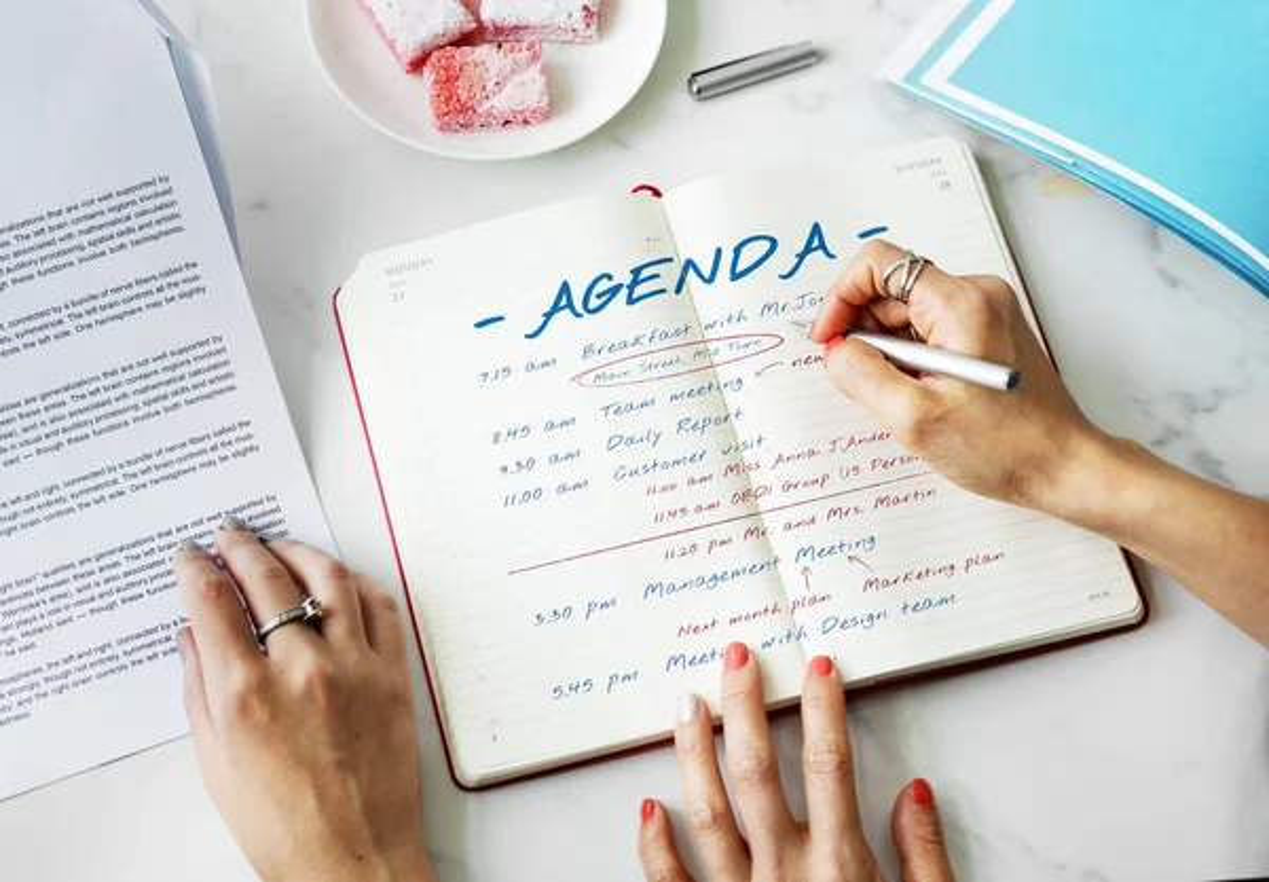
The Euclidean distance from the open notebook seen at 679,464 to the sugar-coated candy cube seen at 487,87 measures 16.9 cm.
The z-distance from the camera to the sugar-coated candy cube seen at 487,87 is 69.7 cm.
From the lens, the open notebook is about 67.8 cm away.
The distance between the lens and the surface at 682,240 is 70.1 cm.
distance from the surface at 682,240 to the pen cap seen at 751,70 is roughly 8.4 cm
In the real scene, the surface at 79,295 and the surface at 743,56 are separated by 28.8 cm, point to point.
